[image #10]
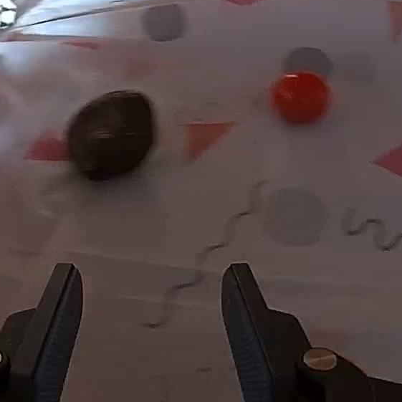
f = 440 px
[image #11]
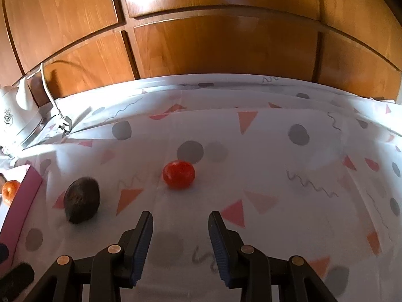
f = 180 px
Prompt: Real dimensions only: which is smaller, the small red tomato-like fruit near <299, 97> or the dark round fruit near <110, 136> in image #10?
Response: the small red tomato-like fruit

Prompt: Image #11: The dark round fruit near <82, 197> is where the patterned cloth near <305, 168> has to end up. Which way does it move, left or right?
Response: left

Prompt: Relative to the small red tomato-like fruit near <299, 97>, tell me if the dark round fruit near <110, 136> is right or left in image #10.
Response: left

